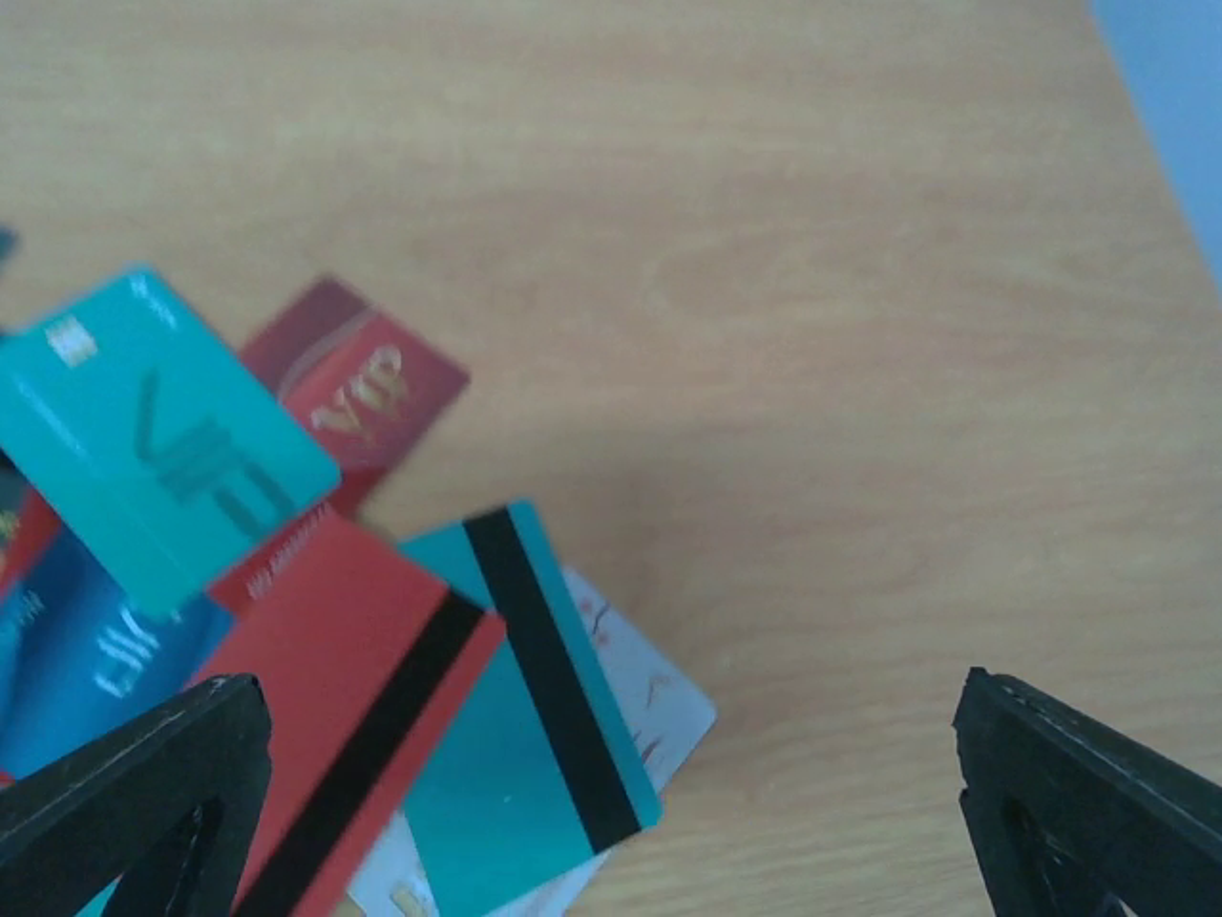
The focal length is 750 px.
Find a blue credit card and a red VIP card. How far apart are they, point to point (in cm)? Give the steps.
Blue credit card: at (146, 434), depth ≈ 18.6 cm
Red VIP card: at (363, 648), depth ≈ 17.7 cm
Offset across the image ≈ 7.7 cm
Depth offset = 18.6 − 17.7 = 0.9 cm
Total distance = √(offset across the image² + depth offset²) = √(7.7² + 0.9²) = 7.8 cm
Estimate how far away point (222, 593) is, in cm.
17.5
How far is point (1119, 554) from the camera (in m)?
0.227
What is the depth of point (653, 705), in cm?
18.5
